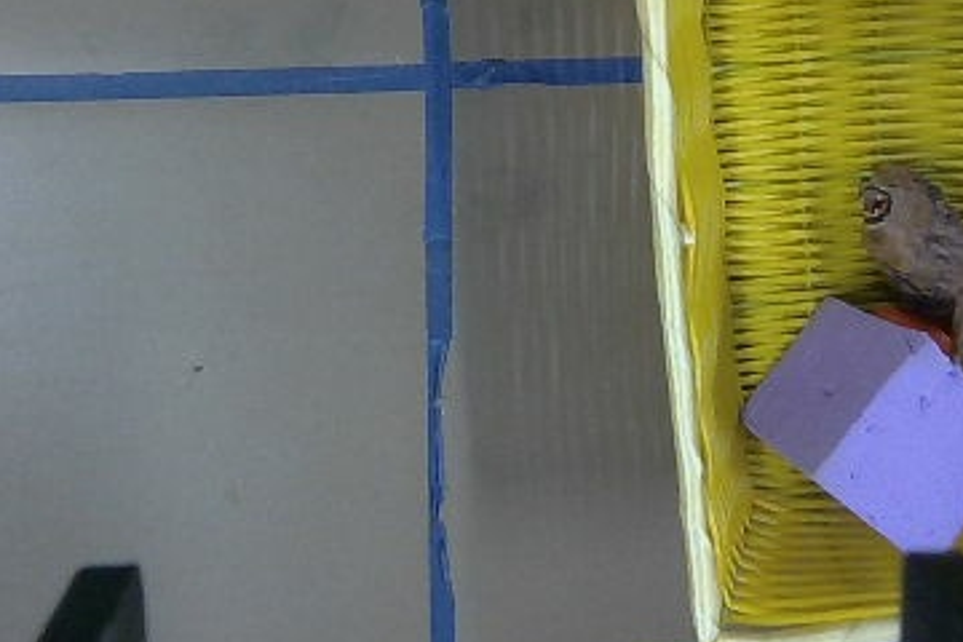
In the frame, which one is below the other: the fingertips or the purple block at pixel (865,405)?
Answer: the fingertips
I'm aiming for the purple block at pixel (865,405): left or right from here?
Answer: right
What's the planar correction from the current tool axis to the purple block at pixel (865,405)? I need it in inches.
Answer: right 5.2 inches / down 2.2 inches
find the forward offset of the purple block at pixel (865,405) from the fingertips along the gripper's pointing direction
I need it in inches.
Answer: ~9.6 inches
